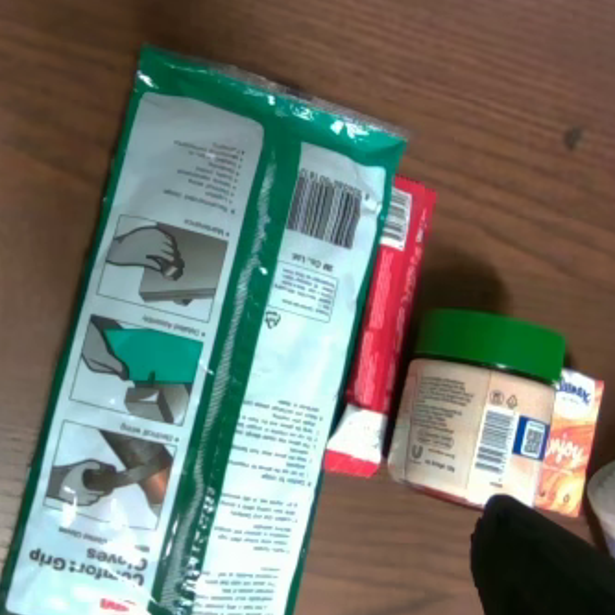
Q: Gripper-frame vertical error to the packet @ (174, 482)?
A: 11.1 cm down.
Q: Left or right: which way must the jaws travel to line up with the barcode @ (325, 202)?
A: Right.
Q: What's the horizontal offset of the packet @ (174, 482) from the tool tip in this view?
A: 2.1 cm left.
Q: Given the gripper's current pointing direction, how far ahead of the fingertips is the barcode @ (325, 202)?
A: 21.4 cm.
